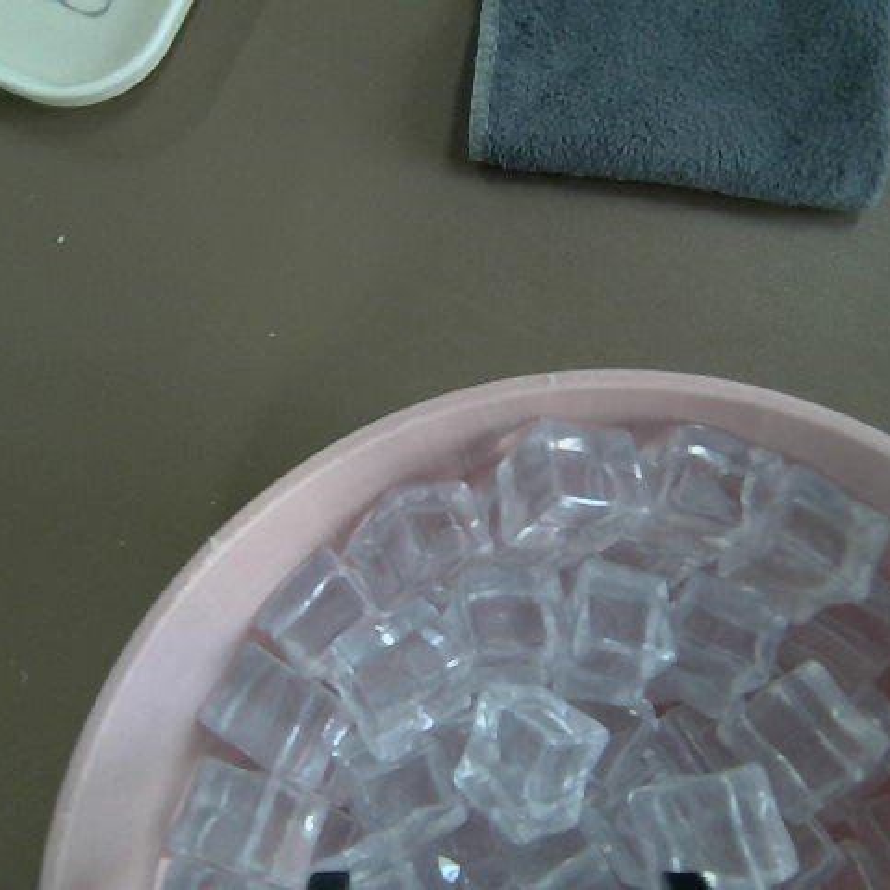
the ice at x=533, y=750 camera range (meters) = 0.19
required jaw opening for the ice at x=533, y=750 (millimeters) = 27
